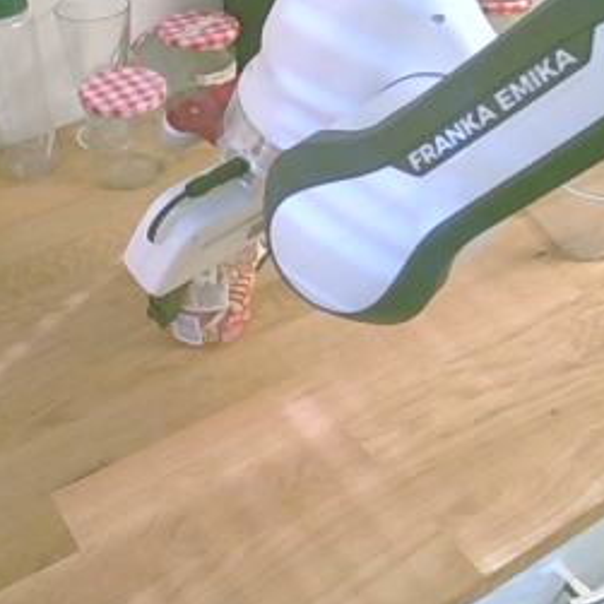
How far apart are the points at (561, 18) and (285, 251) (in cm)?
16.9
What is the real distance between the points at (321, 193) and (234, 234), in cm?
19.4
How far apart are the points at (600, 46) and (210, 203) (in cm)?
27.9
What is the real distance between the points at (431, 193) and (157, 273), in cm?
23.2
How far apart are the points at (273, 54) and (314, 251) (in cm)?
13.4
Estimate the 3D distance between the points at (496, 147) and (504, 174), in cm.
1.2
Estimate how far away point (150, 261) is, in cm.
59.1
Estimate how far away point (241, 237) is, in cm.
63.6
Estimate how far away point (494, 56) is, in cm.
36.5
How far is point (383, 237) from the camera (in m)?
0.42
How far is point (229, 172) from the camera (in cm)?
57.1
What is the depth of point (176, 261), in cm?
58.2
